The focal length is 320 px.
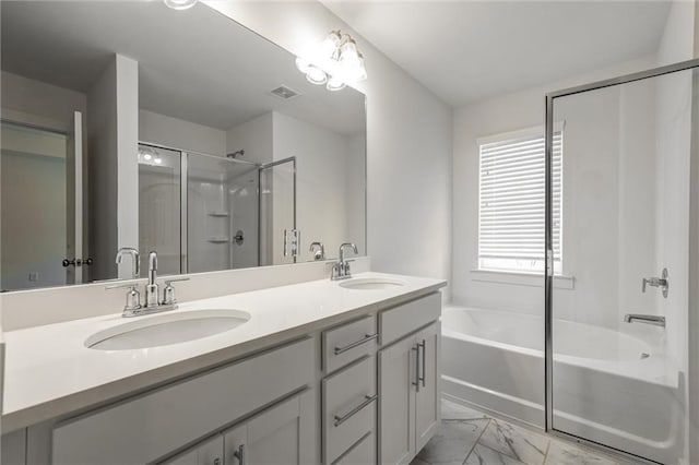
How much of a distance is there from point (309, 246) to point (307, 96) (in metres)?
0.81

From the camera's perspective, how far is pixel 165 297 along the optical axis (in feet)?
3.45

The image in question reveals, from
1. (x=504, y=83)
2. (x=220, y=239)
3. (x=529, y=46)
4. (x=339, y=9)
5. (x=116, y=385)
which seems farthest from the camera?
(x=504, y=83)

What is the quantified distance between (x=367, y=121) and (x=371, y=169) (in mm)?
309

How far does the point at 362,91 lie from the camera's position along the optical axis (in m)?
2.01

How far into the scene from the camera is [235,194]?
1353 mm

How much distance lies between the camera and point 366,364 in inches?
44.7

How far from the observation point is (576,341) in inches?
72.8

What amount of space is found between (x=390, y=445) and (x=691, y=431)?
140 cm

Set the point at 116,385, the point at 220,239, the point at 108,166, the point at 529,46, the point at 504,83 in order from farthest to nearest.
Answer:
the point at 504,83 > the point at 529,46 > the point at 220,239 > the point at 108,166 > the point at 116,385

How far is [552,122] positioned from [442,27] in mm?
863

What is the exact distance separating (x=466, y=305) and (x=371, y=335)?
2.16m

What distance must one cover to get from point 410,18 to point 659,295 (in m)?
2.00

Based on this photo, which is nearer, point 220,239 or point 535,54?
point 220,239

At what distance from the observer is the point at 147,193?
1.10 meters

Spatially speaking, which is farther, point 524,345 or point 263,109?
point 524,345

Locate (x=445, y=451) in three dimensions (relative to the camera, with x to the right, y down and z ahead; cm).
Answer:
(50, 114, 164)

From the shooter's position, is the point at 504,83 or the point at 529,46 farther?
the point at 504,83

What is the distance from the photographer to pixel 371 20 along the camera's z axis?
6.14 ft

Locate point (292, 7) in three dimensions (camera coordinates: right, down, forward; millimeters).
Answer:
(-289, -1136, 1590)

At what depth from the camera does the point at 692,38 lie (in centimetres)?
145

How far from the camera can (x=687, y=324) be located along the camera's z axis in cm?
144

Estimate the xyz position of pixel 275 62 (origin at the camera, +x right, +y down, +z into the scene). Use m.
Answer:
(-0.36, -0.82, 1.53)
